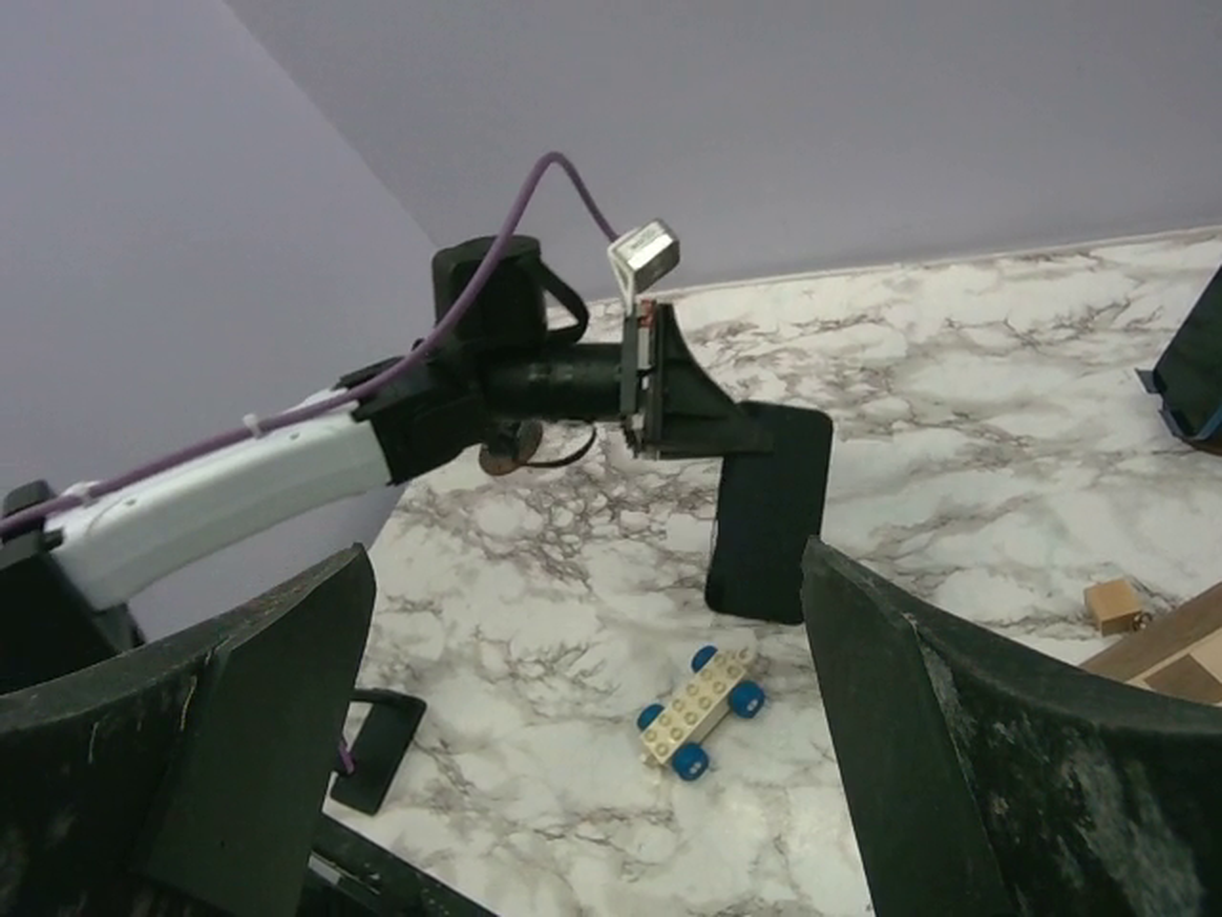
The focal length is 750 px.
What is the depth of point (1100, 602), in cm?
48.5
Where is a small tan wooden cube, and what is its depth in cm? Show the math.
Pixel: (1114, 602)
Edge pixels: (1107, 581), (1120, 631)
Apparent span = √((1120 - 1107)² + (631 - 581)²) = 52 px
Real span ≈ 3.3 cm
Depth = focal length × real span / apparent span = 750 × 3.3 / 52 = 47.6 cm
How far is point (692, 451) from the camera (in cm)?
51.0
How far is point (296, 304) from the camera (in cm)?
93.0
